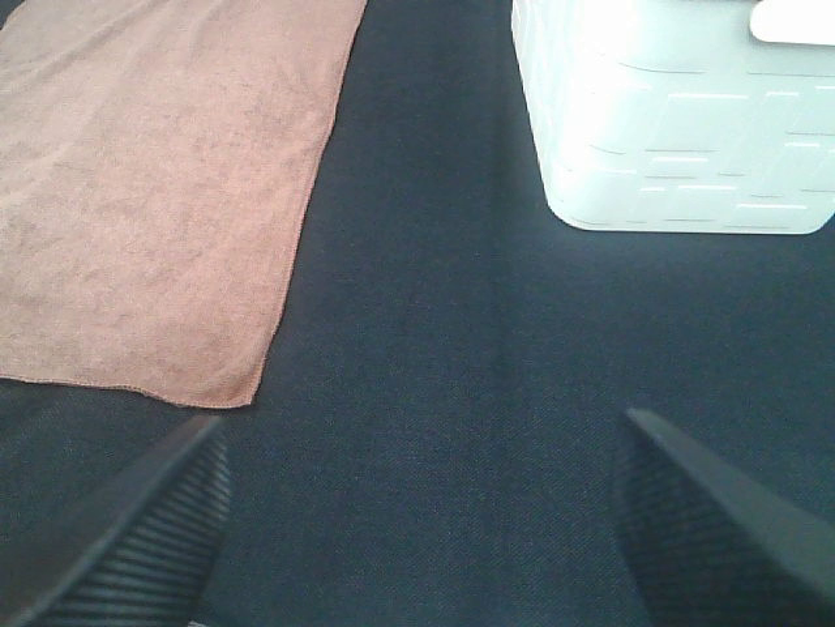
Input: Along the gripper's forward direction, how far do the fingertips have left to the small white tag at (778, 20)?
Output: About 25.3 centimeters, forward only.
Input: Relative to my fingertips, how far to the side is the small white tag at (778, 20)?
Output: 18.7 centimeters right.
